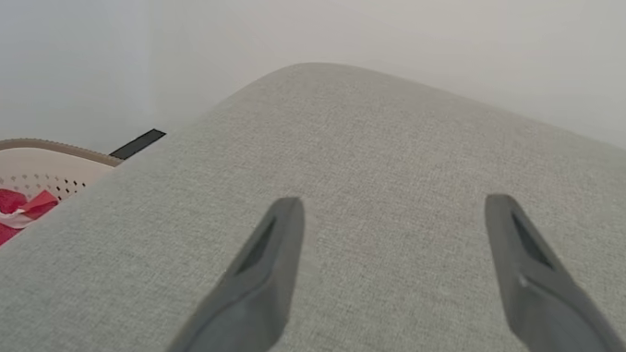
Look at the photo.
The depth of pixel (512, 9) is 0.525m.
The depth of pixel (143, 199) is 0.311m.
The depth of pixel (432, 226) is 0.294m.
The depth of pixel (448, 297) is 0.255m.
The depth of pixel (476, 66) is 0.588m.
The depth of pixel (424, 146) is 0.372m.
